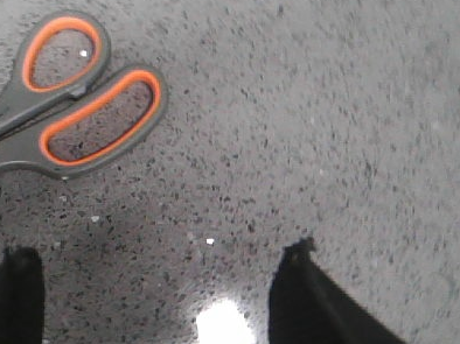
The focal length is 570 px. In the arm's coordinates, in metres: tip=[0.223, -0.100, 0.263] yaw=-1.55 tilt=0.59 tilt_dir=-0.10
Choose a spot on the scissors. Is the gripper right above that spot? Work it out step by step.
Scissors: pixel (40, 120)
Going straight down, the gripper lands at: (123, 272)
Error right in the image ≈ -0.044 m
Error up in the image ≈ 0.070 m
Image right, in the arm's axes = (cos(yaw), sin(yaw)) = (cos(-1.55), sin(-1.55)) = (0.021, -1.000)
Image up, in the arm's axes = (-sin(yaw), cos(yaw)) = (1.000, 0.021)
Move = error right × image right + error up × image up = -0.044 × (0.021, -1.000) + 0.070 × (1.000, 0.021) = (0.069, 0.045) m
Target = tip + move = (0.223, -0.100) + (0.069, 0.045) = (0.292, -0.055) m
Distance to move = √(0.069² + 0.045²) = 0.082 m
Lined up (within 0.02 m)? 0.082 ≥ 0.02, so no
